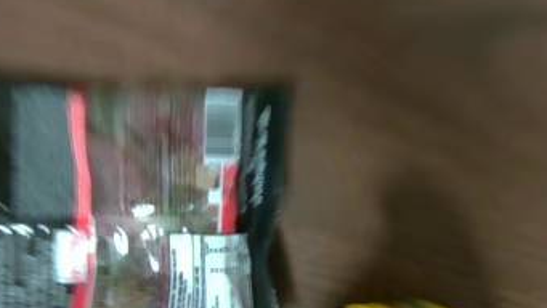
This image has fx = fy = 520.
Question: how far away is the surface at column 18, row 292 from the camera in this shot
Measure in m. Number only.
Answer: 0.231

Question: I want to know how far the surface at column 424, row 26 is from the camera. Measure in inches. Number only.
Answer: 9.3

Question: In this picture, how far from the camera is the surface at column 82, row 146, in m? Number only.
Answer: 0.231

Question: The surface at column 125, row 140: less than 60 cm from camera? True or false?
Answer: True

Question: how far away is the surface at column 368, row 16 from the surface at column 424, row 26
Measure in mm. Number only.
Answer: 27

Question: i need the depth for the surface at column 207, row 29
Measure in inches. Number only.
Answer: 9.2

